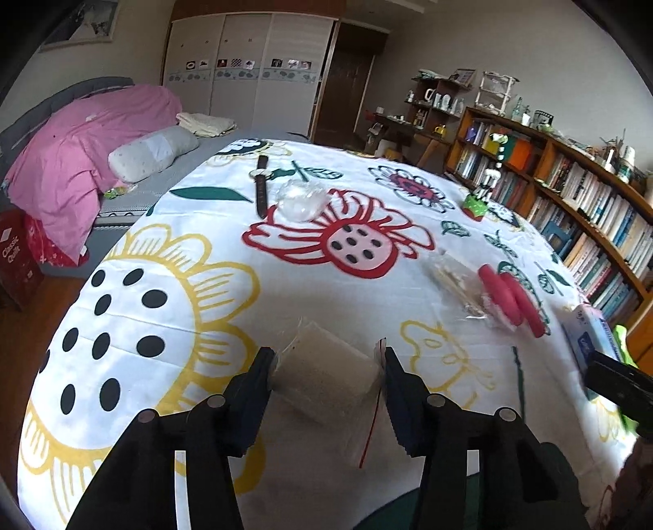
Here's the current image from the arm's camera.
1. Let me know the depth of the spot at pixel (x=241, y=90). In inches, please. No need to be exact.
97
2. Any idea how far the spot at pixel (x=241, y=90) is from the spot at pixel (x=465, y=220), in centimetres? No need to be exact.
357
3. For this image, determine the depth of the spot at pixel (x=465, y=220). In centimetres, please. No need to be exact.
35
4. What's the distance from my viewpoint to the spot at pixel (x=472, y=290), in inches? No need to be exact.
8
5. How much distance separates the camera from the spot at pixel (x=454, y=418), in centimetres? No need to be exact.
7
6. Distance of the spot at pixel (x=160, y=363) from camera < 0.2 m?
yes
